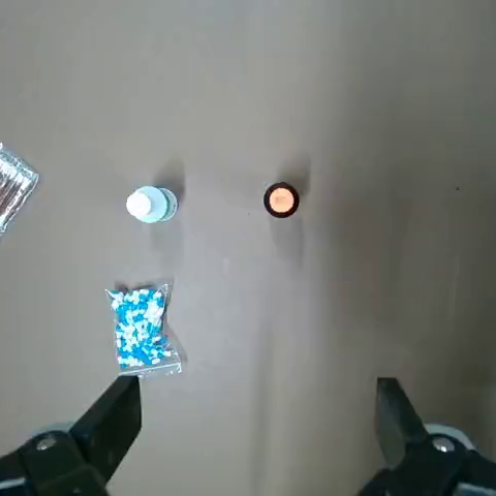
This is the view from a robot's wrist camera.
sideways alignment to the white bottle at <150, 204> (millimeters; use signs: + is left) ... +153
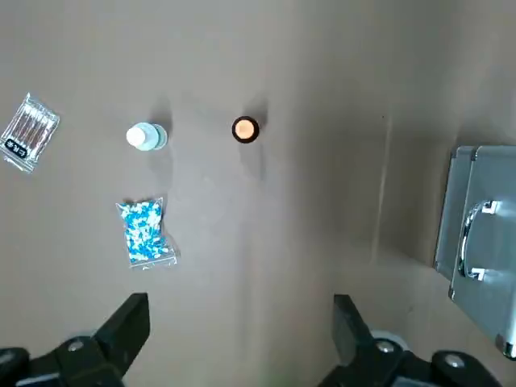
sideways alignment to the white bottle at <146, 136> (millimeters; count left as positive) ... +175
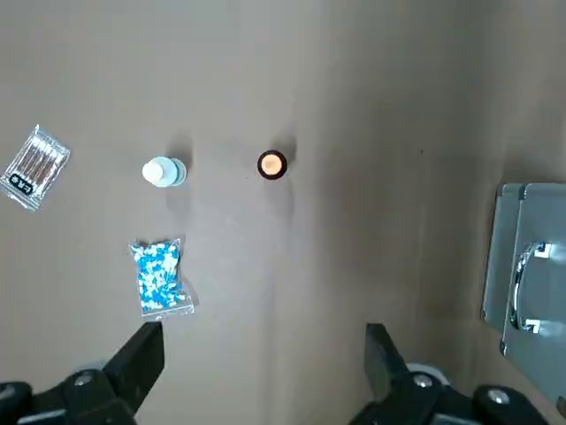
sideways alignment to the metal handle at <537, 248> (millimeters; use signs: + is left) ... -303
